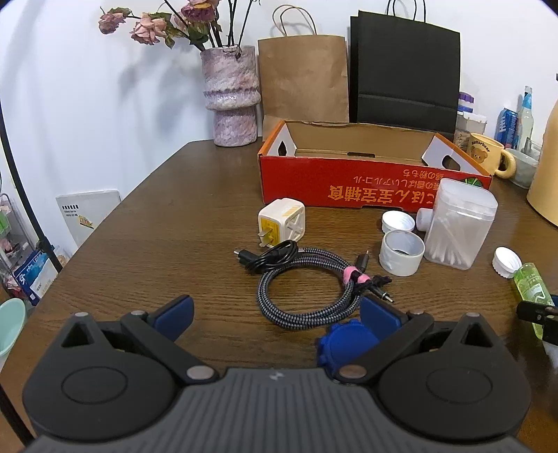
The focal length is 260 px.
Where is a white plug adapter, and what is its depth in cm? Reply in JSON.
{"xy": [281, 223], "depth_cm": 25.1}
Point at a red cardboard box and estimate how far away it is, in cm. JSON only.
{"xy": [366, 188], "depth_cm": 31.5}
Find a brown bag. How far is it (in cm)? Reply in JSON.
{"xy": [303, 77], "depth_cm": 51.7}
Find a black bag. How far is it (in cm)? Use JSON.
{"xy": [406, 66], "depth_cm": 43.1}
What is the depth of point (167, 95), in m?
0.62
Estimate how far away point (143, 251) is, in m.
0.28
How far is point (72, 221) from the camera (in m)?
0.91
